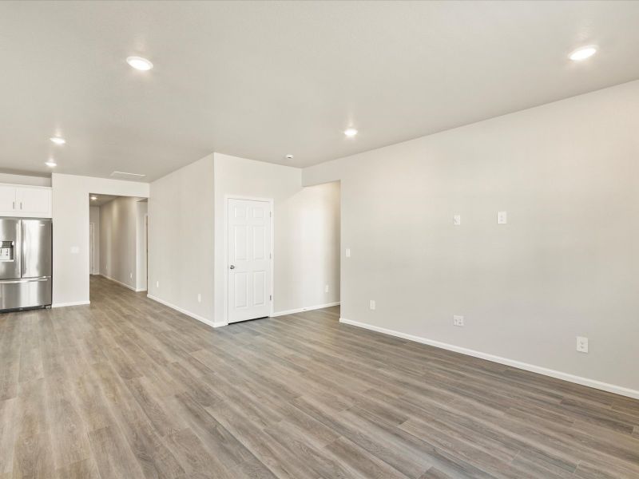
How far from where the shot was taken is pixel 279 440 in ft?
7.29

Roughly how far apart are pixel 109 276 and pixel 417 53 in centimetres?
1190

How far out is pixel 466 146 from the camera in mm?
3852

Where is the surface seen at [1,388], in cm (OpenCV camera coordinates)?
(-291, 136, 300)

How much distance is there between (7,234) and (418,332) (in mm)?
7333

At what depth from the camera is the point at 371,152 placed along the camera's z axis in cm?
493

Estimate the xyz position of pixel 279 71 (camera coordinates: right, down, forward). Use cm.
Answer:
(-31, -133, 259)

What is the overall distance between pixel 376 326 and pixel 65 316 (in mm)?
5427

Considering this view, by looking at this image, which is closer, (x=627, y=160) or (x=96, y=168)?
(x=627, y=160)

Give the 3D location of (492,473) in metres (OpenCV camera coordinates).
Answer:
(1.01, 1.36, 1.91)

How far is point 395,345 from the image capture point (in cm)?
422

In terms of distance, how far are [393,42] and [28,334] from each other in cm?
592

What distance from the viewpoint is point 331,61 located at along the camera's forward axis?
2.44m

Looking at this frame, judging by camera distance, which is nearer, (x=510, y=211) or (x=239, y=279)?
(x=510, y=211)

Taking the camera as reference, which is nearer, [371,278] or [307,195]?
[371,278]

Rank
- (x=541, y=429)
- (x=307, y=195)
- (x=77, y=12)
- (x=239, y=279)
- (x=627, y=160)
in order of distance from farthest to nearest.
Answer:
1. (x=307, y=195)
2. (x=239, y=279)
3. (x=627, y=160)
4. (x=541, y=429)
5. (x=77, y=12)

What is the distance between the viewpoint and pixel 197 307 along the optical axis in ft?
18.2

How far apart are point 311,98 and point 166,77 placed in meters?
1.24

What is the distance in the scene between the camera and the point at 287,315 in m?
5.85

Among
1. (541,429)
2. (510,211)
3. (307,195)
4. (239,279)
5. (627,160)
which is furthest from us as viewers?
(307,195)

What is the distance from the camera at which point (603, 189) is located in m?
2.95

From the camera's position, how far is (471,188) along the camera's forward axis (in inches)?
150

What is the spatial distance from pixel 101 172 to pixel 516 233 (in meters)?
7.17
